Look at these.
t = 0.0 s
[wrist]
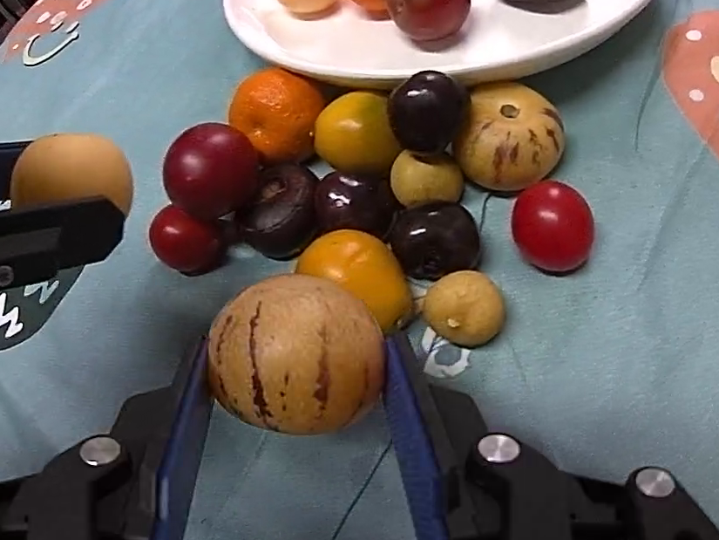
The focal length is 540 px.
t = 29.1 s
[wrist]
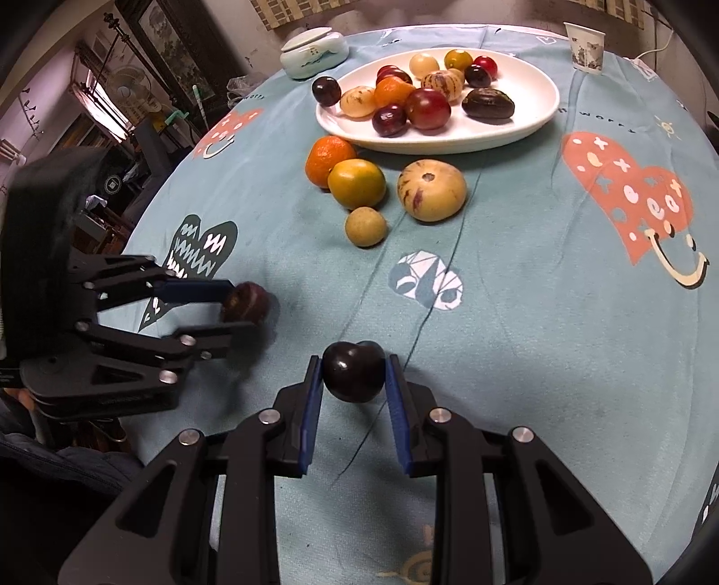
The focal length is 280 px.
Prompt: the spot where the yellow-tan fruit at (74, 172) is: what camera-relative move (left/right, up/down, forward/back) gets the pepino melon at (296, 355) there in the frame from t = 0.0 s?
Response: left 5.9 centimetres, then up 3.9 centimetres, then forward 3.0 centimetres

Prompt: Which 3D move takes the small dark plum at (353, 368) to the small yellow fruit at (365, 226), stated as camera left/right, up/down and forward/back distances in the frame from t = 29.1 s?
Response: right 0.7 centimetres, then up 7.4 centimetres, then forward 5.5 centimetres

